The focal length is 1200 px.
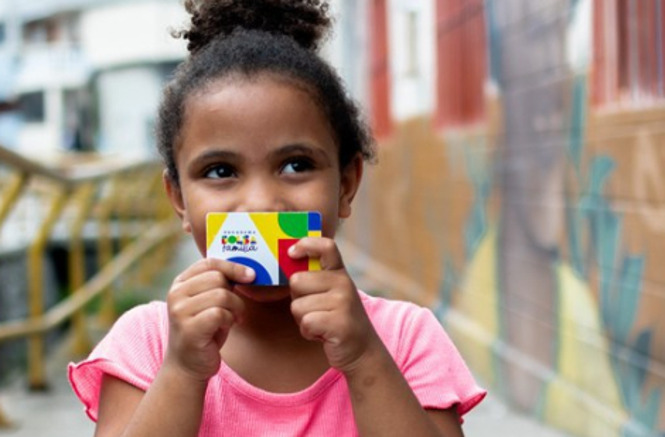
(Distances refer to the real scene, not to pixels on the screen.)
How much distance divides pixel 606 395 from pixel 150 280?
6912mm

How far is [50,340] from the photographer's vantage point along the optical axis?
34.6 feet

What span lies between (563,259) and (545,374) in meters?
0.55

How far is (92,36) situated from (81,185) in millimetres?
34587

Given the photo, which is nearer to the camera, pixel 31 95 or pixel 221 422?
pixel 221 422

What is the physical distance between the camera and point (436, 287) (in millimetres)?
7338

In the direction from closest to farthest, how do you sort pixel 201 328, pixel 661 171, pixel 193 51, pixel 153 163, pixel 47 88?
pixel 201 328, pixel 193 51, pixel 661 171, pixel 153 163, pixel 47 88

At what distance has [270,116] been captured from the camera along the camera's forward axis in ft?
5.16

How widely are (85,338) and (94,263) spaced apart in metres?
6.53

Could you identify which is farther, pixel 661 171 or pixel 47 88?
pixel 47 88

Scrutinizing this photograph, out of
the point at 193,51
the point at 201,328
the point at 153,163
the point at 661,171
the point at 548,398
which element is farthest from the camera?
the point at 153,163

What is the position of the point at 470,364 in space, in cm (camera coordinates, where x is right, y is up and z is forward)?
(73, -78, 641)

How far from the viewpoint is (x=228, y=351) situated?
1.66m

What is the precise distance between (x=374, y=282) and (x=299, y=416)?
26.3ft

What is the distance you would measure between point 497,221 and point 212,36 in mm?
4172

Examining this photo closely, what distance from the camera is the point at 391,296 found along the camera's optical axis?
29.0ft

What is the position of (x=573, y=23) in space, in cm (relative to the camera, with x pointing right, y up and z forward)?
(91, 74, 462)

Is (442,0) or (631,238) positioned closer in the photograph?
(631,238)

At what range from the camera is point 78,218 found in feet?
22.3

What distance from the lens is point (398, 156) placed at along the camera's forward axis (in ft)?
28.5

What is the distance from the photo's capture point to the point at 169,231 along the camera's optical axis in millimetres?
12229

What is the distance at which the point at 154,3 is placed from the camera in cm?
3878

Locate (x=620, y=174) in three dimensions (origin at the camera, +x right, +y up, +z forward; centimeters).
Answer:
(98, 15, 416)
